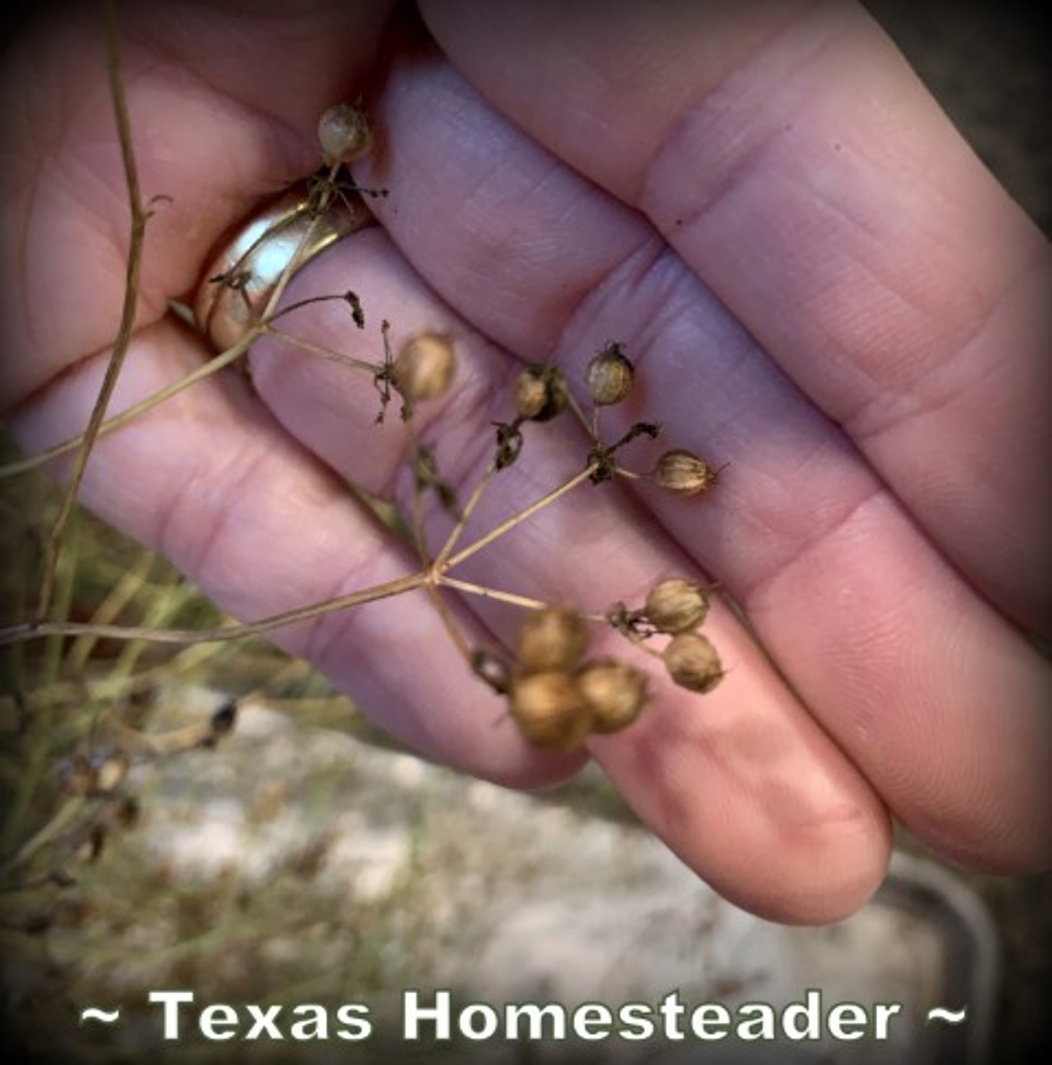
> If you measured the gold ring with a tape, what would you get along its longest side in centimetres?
Roughly 1.9 centimetres.
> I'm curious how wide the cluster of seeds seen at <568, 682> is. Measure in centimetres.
Roughly 1.0 centimetres.
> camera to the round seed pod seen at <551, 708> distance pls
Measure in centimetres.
Roughly 13.7 centimetres.
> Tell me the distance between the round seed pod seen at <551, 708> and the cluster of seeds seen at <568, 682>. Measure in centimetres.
Roughly 0.3 centimetres.
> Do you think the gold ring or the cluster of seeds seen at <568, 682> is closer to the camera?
The cluster of seeds.
